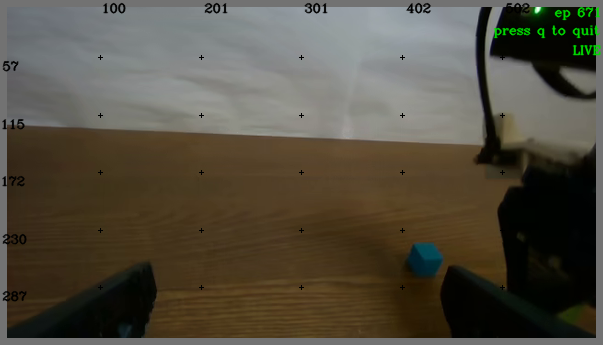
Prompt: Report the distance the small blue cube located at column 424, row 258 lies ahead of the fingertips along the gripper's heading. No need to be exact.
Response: 20cm

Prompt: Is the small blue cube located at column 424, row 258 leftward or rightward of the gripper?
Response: right

